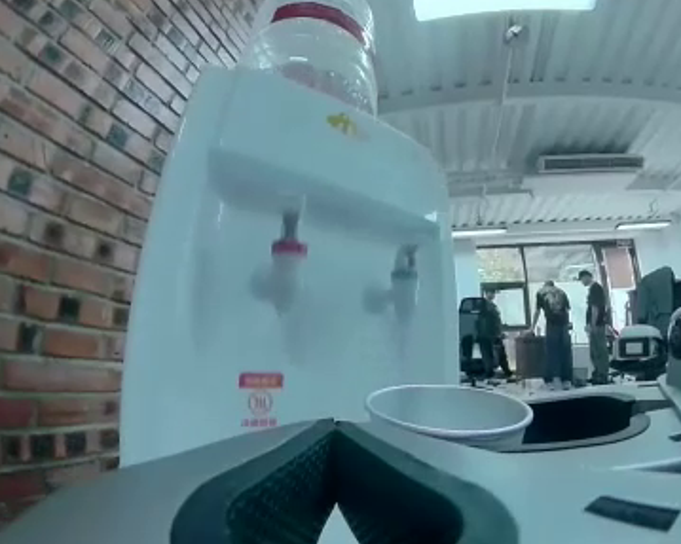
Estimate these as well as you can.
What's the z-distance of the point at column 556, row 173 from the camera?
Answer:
281 centimeters
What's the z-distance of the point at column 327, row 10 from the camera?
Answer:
35 centimeters
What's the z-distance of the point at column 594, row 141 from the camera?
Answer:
254 centimeters
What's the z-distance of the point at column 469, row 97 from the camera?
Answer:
221 centimeters
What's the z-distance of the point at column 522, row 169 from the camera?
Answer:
310 centimeters
